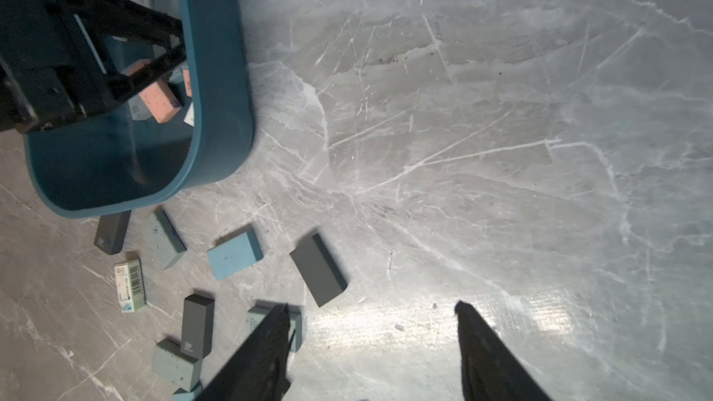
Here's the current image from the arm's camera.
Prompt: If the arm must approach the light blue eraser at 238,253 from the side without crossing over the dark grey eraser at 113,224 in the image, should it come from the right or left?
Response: right

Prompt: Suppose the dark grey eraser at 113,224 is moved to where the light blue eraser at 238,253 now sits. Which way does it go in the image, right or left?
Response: right

